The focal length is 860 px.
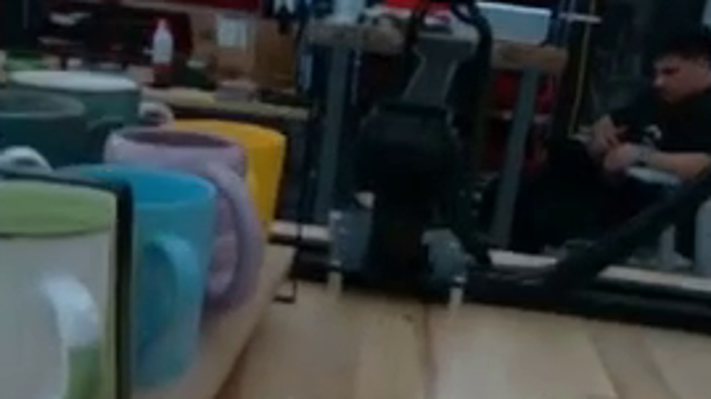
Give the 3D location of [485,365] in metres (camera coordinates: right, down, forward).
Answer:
(0.094, 0.122, 0.618)

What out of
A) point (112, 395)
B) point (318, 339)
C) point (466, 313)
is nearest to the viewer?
point (112, 395)

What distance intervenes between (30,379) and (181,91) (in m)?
3.03

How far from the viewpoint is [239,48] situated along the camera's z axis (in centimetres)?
338.7

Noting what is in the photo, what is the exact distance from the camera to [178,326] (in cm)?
41.2

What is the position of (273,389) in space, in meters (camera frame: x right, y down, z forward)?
(-0.053, 0.122, 0.537)

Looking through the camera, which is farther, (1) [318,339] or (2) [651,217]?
(2) [651,217]

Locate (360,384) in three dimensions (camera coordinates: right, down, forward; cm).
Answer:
(0.3, 12.4, 56.1)

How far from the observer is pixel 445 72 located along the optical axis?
73.7 cm

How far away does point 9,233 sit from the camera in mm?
308

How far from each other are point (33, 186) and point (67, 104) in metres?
0.20

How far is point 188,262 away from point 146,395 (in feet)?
0.23

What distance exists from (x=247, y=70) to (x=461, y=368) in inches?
113.95

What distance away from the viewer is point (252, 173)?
0.58m

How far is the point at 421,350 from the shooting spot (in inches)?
24.83

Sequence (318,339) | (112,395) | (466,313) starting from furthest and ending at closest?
(466,313) > (318,339) > (112,395)

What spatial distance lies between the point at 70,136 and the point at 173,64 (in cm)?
304.7

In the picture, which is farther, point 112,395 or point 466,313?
point 466,313

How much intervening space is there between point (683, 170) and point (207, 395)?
9.270ft

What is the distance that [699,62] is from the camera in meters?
3.14

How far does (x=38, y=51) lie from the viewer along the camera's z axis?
3586 millimetres

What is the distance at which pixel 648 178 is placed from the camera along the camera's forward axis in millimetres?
2987
